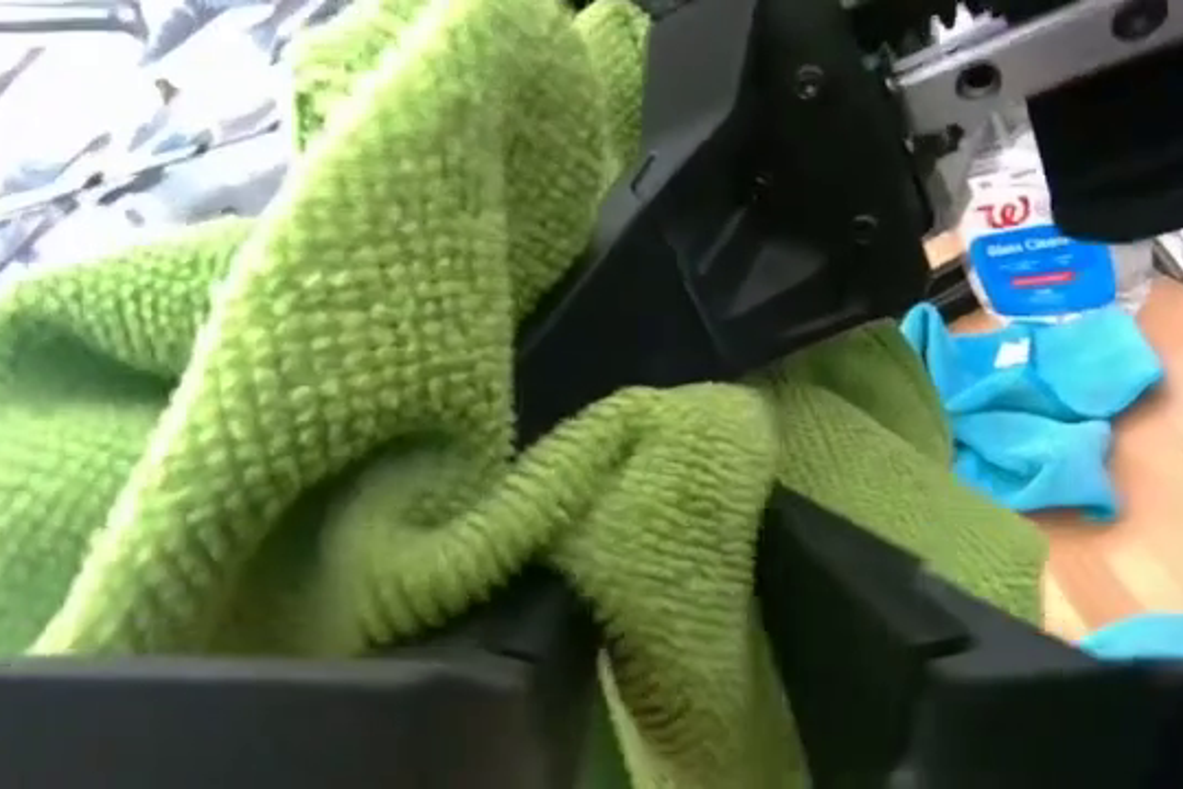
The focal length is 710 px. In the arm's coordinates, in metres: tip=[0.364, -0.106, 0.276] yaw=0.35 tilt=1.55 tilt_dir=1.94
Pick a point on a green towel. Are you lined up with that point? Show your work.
Green towel: pixel (662, 470)
Spot straight below the gripper: (678, 525)
Offset right in the picture: about 0.008 m (measured in the arm's xy plane; from this camera angle, the point appears left of the landing spot)
Offset up in the picture: about -0.022 m (measured in the arm's xy plane; from this camera angle, the point appears above the landing spot)
Picture right, in the arm's axes = (cos(yaw), sin(yaw)) = (cos(0.35), sin(0.35)) = (0.939, 0.343)
Picture up, in the arm's axes = (-sin(yaw), cos(yaw)) = (-0.343, 0.939)
Move = offset right * picture right + offset up * picture up = 0.008 * (0.939, 0.343) + (-0.022) * (-0.343, 0.939) = (0.015, -0.018) m
Goal = tip + move = (0.364, -0.106) + (0.015, -0.018) = (0.379, -0.124) m
Distance to move = sqrt(0.015^2 + (-0.018)^2) = 0.023 m
Lined up (within 0.02 m)? 0.023 >= 0.02, so no
